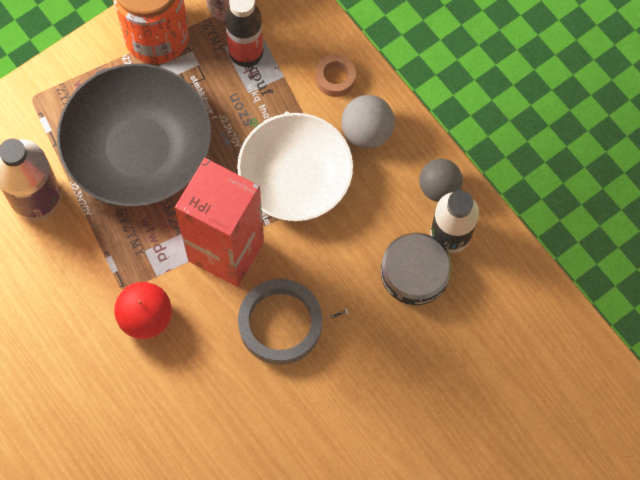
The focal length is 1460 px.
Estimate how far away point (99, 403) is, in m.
1.739
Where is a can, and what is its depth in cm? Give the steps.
Location: (416, 268)
Edges: (416, 233), (416, 304)
Apparent size = 304 − 233 = 71 px
Real size ≈ 8.7 cm
Distance = focal length × real size / apparent size = 1460 × 8.7 / 71 = 178.9 cm
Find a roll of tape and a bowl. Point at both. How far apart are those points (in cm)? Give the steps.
Roll of tape: at (337, 63), depth ≈ 186.6 cm
Bowl: at (297, 165), depth ≈ 183.1 cm
Difference across the image ≈ 14.2 cm
Depth difference = 186.6 − 183.1 = 3.5 cm
Distance = √(difference across the image² + depth difference²) = √(14.2² + 3.5²) = 14.6 cm
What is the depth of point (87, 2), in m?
2.834
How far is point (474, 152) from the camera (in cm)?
274.7
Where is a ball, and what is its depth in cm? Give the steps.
Location: (440, 179)
Edges: (421, 188), (458, 168)
Apparent size = √((458 − 421)² + (188 − 168)²) = 42 px
Real size ≈ 5.3 cm
Distance = focal length × real size / apparent size = 1460 × 5.3 / 42 = 184.2 cm
